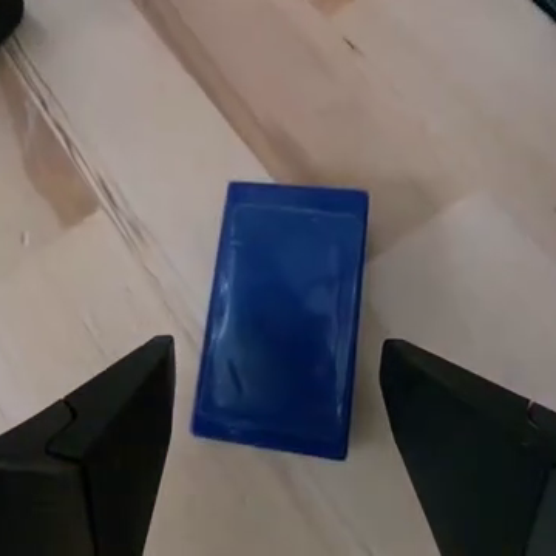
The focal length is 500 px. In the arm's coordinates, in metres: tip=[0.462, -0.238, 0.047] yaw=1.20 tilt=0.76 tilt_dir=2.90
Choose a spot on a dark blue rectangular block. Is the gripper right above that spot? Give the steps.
Dark blue rectangular block: pixel (283, 318)
Going straight down, the gripper lands at: (280, 369)
Gap right in the image ~ 0.001 m
Gap up in the image ~ 0.011 m
Image right, in the arm's axes = (cos(yaw), sin(yaw)) = (cos(1.20), sin(1.20)) = (0.362, 0.932)
Image up, in the arm's axes = (-sin(yaw), cos(yaw)) = (-0.932, 0.362)
Move = gap right * image right + gap up * image up = 0.001 * (0.362, 0.932) + 0.011 * (-0.932, 0.362) = (-0.010, 0.005) m
Target = tip + move = (0.462, -0.238) + (-0.010, 0.005) = (0.452, -0.233) m
Length of the move = sqrt((-0.010)**2 + 0.005**2) = 0.011 m
Lined up (within 0.02 m)? 0.011 < 0.02, so yes
